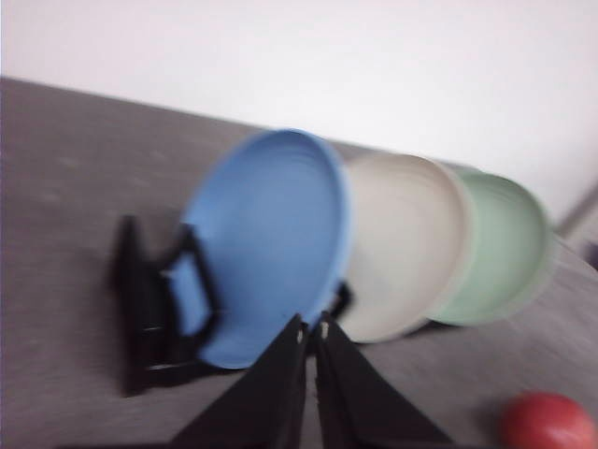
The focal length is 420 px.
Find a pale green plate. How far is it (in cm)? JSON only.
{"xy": [514, 238], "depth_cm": 51.4}
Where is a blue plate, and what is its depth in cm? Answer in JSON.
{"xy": [268, 215], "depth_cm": 38.3}
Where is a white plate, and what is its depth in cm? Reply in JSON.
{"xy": [412, 206], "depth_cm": 45.0}
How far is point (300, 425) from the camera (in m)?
0.11
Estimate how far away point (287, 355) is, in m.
0.10
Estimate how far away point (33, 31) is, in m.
0.57
